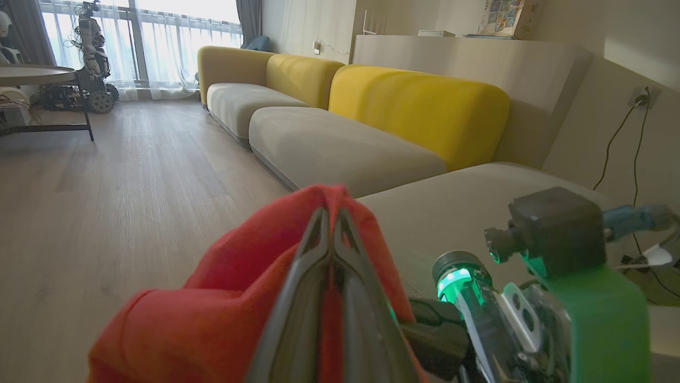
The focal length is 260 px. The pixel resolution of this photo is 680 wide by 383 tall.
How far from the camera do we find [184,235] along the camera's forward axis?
3.264ft

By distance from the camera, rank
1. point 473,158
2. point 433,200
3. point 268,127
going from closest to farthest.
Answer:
point 433,200
point 473,158
point 268,127

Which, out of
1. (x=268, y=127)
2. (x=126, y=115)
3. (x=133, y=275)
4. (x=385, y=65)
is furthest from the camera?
(x=126, y=115)

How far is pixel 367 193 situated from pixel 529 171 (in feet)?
2.40

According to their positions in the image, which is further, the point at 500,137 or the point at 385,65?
the point at 385,65

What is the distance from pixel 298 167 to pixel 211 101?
1.68 meters

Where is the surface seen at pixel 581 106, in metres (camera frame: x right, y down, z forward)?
(1.120, -0.353, 1.145)

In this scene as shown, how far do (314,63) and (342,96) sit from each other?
0.48m

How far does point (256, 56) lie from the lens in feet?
8.82

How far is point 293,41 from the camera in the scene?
2909 mm

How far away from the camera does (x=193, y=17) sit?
314.9cm

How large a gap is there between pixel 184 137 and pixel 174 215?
1.12 metres

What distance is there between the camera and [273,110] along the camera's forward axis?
156.6 cm

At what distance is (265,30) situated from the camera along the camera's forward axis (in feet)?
11.41

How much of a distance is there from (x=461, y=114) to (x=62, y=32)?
3.71m

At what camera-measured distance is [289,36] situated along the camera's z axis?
2.98 meters

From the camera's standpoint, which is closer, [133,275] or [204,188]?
[133,275]

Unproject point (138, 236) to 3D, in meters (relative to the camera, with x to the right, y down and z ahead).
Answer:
(-0.744, 0.200, 0.958)

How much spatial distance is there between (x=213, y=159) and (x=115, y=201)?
24.20 inches

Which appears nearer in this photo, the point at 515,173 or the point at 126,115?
the point at 515,173

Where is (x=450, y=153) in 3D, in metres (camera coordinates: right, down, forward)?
(0.520, -0.140, 1.202)

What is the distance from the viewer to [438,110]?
1.24m

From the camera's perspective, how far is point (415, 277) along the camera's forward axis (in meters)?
0.47
